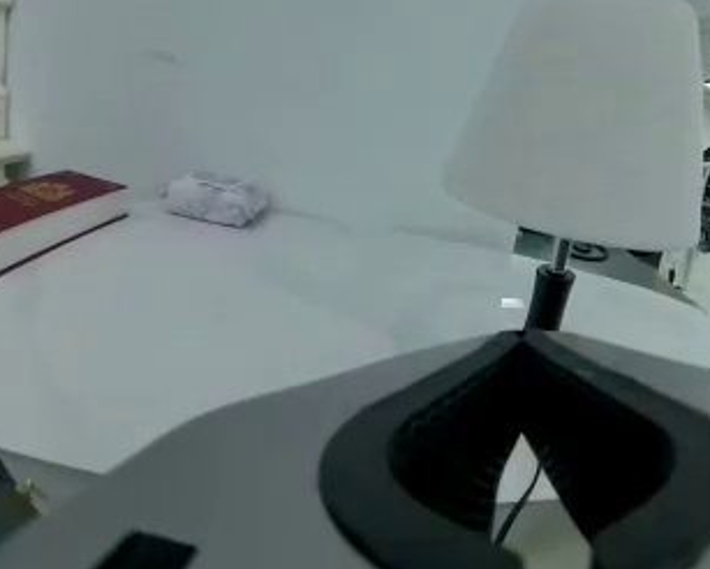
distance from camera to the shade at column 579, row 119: 0.15 m.
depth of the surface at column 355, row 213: 0.72 m.
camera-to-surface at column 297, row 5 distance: 0.56 m.
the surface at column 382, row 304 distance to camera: 0.49 m.
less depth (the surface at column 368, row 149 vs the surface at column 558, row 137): The surface at column 558, row 137.
